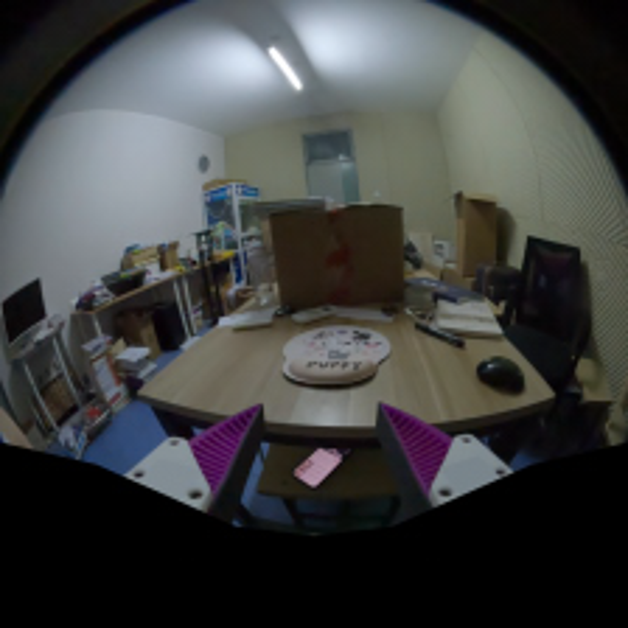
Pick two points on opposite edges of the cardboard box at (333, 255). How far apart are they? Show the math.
True size ≈ 40.4 cm
Endpoints: (275, 259), (401, 252)
Size in pixels = √((401 − 275)² + (259 − 252)²) = 126 px
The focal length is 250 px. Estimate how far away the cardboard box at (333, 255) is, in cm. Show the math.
Depth = focal length × true size / size in pixels = 250 × 40.4 / 126 = 80.2 cm
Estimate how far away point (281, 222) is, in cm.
72.6
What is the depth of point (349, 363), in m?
0.42
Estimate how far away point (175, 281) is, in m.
2.32
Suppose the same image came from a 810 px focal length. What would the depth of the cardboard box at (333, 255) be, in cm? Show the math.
Depth = focal length × true size / size in pixels = 810 × 40.4 / 126 = 259.7 cm
